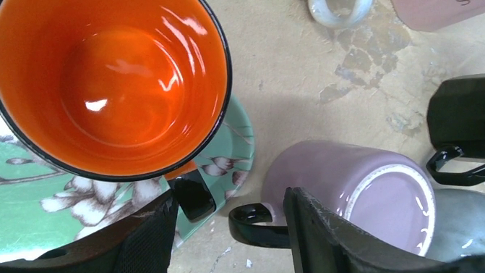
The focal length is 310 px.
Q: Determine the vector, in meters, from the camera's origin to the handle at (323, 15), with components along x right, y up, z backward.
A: [0.052, 0.096, -0.235]
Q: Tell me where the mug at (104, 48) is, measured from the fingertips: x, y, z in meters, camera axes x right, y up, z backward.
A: [-0.060, 0.067, 0.009]
